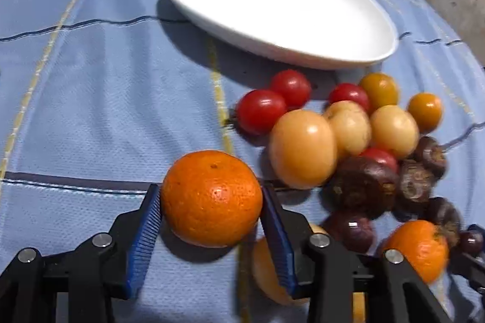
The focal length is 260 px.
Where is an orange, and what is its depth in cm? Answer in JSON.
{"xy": [212, 196], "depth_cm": 9.8}
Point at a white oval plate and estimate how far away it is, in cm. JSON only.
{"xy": [277, 6], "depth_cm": 26.1}
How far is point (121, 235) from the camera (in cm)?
8.0
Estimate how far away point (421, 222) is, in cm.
10.4
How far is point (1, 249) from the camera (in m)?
0.106
